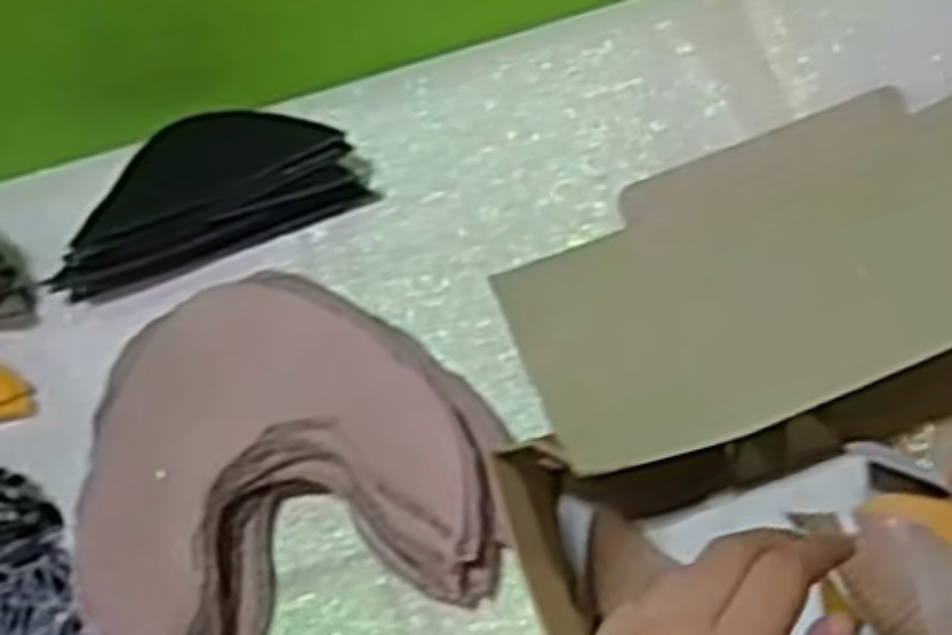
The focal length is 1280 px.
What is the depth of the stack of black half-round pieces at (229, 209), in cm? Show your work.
Opposite edges: (48, 284), (365, 168)
Physical span ~ 17.7 cm
Span in pixels = sqrt((365 - 48)**2 + (284 - 168)**2) = 338 px
Distance = focal length * physical span / span in pixels = 1280 * 17.7 / 338 = 67.0 cm
